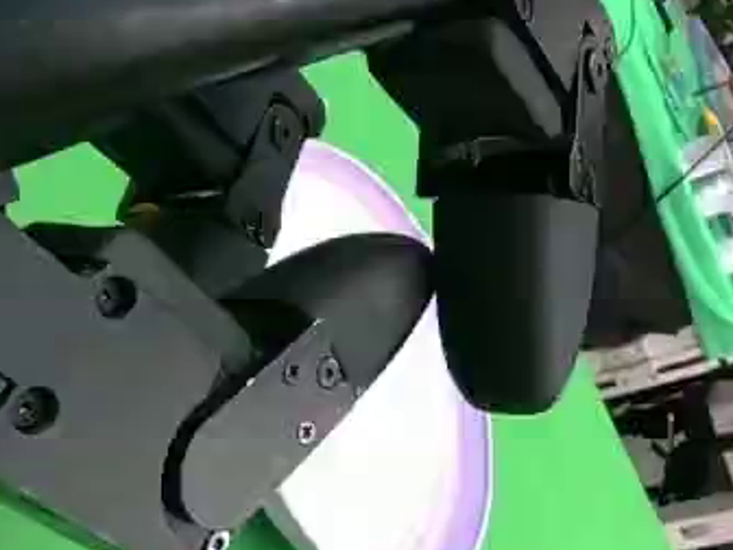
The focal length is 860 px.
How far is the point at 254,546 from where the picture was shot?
1.017 feet

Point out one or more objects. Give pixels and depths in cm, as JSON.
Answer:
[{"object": "plate", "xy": [411, 524], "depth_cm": 37.9}]

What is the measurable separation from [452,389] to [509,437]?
0.099 meters

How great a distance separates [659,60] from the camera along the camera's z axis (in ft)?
3.712

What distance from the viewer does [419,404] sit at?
41.5 centimetres

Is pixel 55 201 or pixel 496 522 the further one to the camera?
pixel 496 522

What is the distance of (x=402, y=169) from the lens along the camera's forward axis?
1.667ft

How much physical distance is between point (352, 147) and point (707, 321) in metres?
0.749

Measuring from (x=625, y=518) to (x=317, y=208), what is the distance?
0.428 m

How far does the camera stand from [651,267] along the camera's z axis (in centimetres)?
106.9

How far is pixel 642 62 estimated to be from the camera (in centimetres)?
102.6

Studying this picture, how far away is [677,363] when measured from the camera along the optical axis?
1.100 m

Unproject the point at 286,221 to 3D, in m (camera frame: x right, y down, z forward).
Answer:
(-0.032, -0.022, 0.357)

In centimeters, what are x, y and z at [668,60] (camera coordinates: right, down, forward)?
(43.5, -31.2, 118.6)

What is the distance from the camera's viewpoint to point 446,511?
39.9 centimetres

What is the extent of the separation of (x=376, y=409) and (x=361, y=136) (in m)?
0.164
